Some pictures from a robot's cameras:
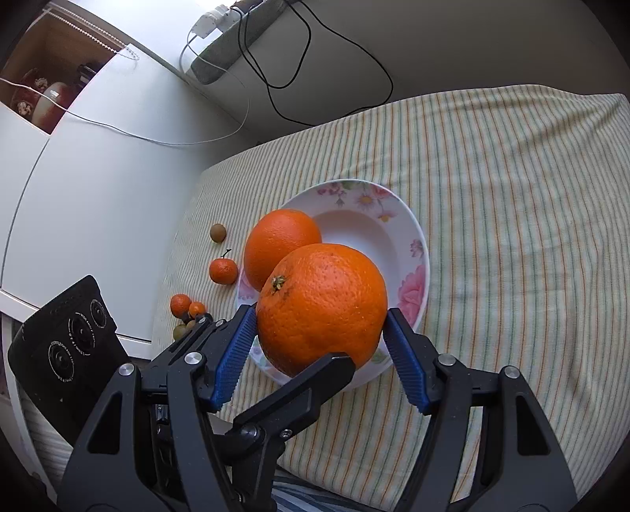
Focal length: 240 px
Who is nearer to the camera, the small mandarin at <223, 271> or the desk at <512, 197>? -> desk
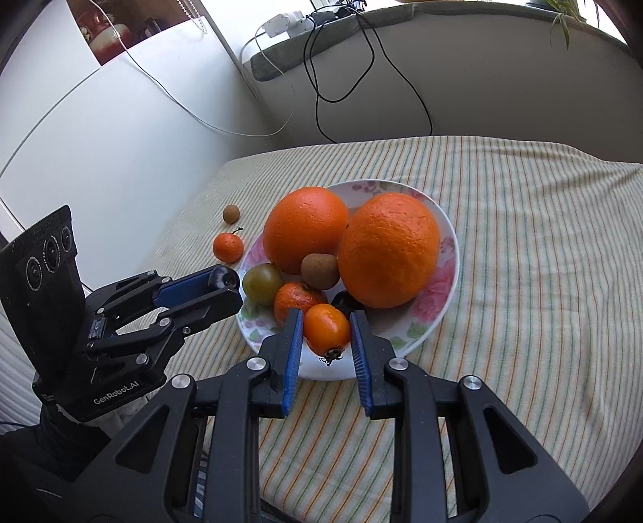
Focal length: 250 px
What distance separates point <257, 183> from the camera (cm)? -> 37.7
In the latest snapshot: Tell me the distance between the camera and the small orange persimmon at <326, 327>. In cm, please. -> 11.6
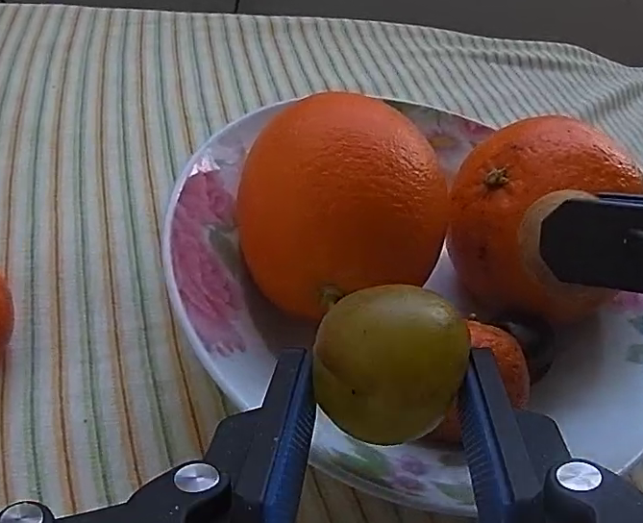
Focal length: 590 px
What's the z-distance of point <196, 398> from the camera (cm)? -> 16.4
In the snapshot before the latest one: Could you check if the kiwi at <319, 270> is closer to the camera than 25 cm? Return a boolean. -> True
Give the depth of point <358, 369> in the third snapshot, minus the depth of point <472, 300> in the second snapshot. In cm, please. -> -4.4
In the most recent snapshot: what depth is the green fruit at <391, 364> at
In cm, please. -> 10.3
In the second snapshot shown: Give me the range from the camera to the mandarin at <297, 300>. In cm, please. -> 16.1
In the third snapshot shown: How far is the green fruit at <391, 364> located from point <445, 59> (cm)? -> 28.8
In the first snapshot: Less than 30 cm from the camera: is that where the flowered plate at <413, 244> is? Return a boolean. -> True
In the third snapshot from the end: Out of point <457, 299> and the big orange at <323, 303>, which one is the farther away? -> point <457, 299>
